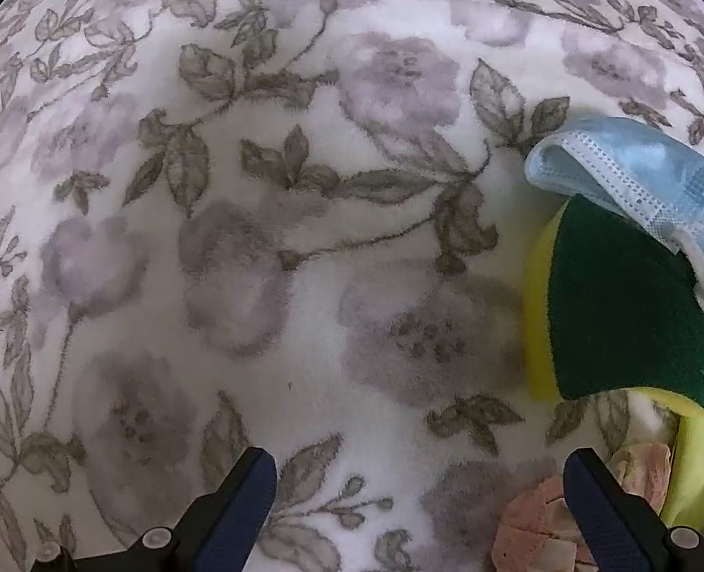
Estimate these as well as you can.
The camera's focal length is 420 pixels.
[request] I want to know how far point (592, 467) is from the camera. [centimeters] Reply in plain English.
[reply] From where the picture was taken, point (592, 467) is about 8.5 centimeters away.
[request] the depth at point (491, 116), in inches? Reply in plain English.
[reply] The distance from the camera to point (491, 116) is 7.0 inches.
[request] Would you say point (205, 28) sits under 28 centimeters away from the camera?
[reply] yes
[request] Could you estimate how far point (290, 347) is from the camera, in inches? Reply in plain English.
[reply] From the viewpoint of this photo, point (290, 347) is 6.0 inches away.
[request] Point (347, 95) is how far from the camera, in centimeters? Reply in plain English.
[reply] The range from the camera to point (347, 95) is 18.0 centimeters.
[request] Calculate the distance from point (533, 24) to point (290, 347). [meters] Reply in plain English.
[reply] The distance separating point (533, 24) and point (290, 347) is roughly 0.208 meters.
